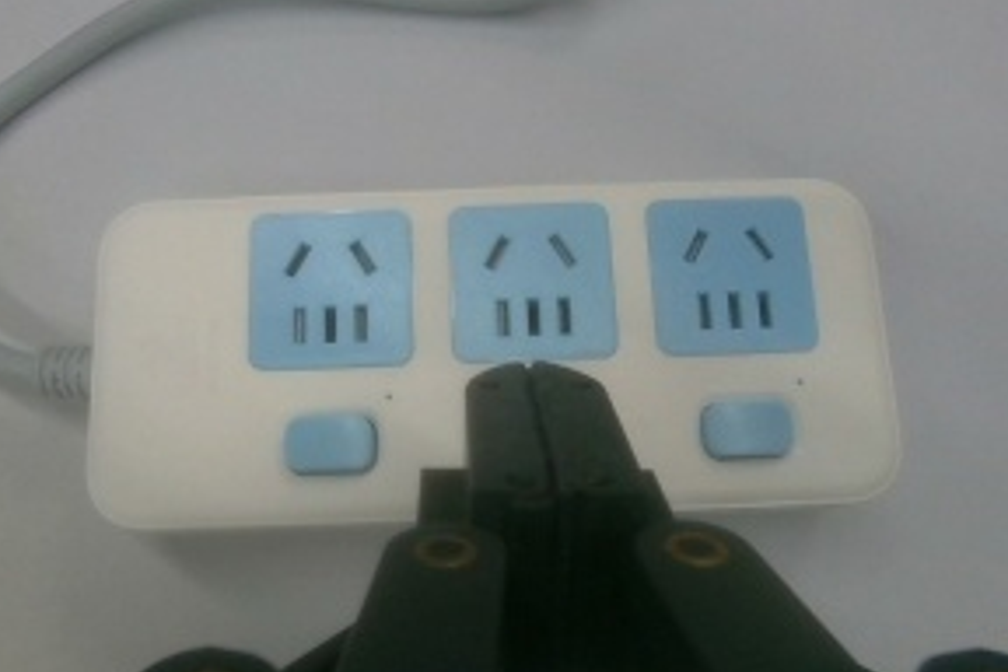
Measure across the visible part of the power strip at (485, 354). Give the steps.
Actual span ≈ 16.3 cm
Edges: (96, 367), (883, 341)
Apparent span = sqrt((883 - 96)^2 + (367 - 341)^2) = 787 px
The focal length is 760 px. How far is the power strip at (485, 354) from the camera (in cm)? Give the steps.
Distance from the camera = focal length * actual span / apparent span = 760 * 16.3 / 787 = 15.7 cm
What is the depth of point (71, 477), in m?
0.181
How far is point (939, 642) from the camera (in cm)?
17.5
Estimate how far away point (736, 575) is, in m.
0.068
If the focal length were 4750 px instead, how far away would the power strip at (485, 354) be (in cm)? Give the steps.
Distance from the camera = focal length * actual span / apparent span = 4750 * 16.3 / 787 = 98.4 cm
